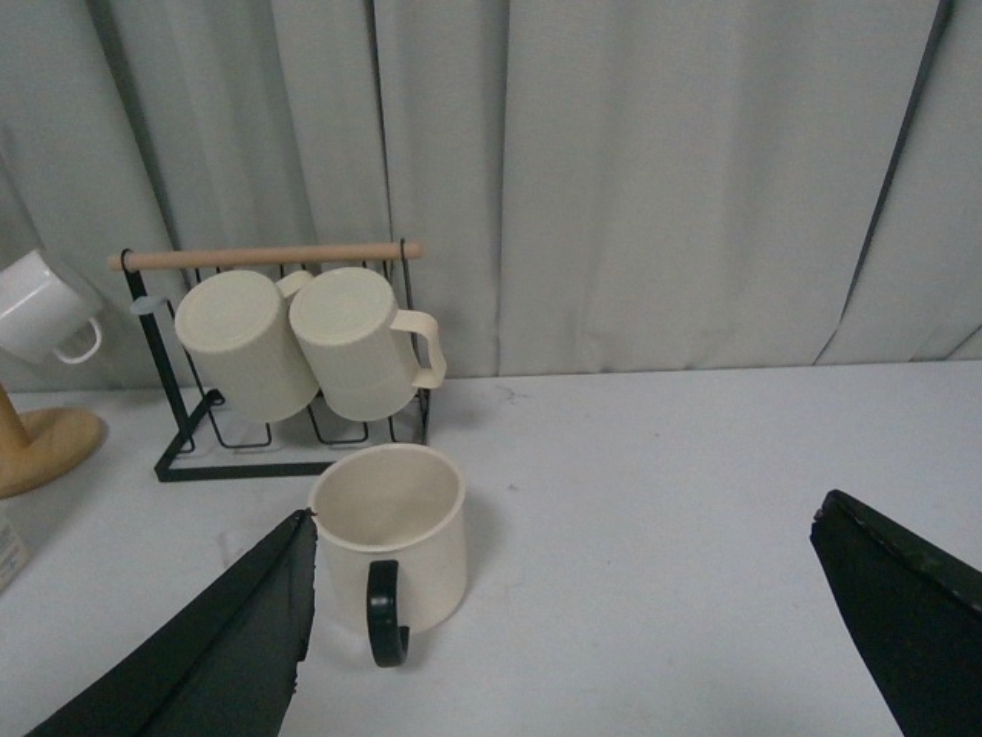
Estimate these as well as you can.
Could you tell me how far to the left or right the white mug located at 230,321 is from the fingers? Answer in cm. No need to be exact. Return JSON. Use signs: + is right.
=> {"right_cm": -19}
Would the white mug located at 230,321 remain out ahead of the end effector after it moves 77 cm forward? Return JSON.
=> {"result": false}
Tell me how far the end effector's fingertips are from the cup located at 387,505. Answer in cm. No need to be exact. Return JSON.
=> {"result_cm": 35}
